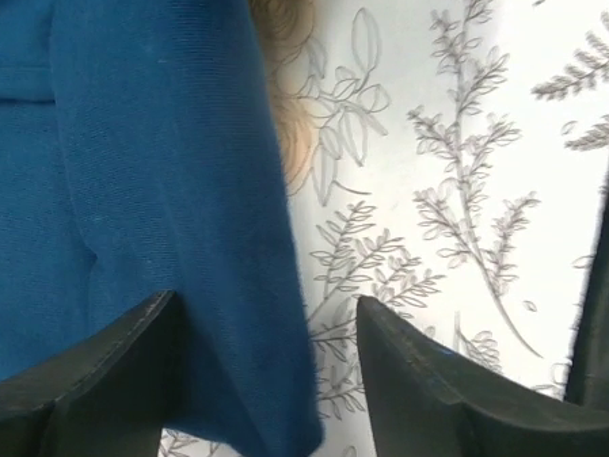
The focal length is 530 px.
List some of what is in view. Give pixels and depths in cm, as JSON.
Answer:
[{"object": "t-shirt", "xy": [50, 183], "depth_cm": 16.2}]

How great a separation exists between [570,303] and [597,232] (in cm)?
2.4

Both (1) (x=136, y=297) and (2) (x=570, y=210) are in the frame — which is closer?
(1) (x=136, y=297)

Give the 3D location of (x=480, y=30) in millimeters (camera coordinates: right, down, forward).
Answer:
(56, -63, 174)

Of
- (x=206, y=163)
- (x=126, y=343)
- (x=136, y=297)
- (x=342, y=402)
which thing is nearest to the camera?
(x=126, y=343)

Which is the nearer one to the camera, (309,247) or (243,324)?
(243,324)

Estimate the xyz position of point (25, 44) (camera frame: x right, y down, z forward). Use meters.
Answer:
(-0.086, -0.057, 0.158)

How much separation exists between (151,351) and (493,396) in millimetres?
73

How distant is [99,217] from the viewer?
0.15 metres

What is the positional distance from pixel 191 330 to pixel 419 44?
0.11 meters

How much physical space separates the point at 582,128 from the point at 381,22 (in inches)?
2.84

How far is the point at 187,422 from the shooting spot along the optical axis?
145mm

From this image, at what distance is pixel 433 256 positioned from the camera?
172 millimetres

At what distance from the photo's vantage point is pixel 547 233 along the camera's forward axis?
17.4 cm

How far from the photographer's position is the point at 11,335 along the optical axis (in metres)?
0.16

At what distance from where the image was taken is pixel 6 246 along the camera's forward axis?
6.40 inches

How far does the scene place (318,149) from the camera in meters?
0.17

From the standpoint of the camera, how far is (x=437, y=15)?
174mm
